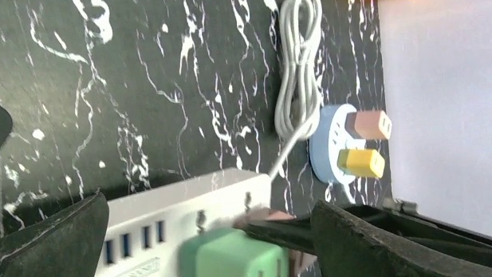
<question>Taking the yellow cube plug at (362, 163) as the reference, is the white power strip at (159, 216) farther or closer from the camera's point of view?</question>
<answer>Closer.</answer>
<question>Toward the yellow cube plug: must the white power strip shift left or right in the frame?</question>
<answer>Right.</answer>
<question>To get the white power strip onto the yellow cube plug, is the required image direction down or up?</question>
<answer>Up.</answer>
